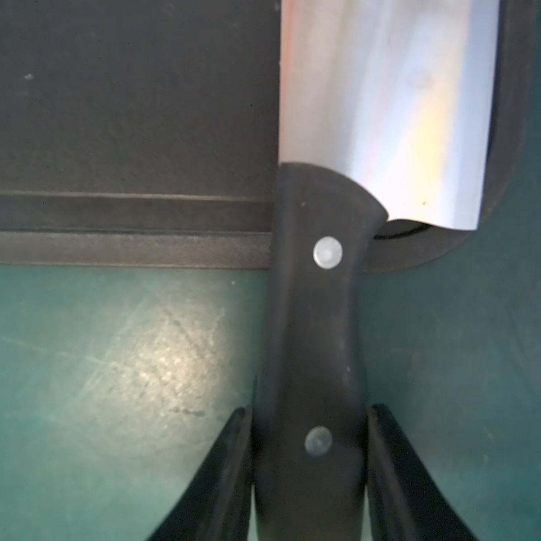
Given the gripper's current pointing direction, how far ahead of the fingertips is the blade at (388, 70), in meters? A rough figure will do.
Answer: 0.03m in the pointing direction.
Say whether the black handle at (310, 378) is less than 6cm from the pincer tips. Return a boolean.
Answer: true
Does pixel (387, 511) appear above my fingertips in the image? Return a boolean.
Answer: False.
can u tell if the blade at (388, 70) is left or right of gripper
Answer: For the blade at (388, 70), it's right.
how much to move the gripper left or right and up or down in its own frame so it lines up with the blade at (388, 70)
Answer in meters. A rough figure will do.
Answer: Shift 0.02m right and 0.09m up.
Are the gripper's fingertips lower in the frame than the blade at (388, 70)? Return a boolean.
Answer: True.
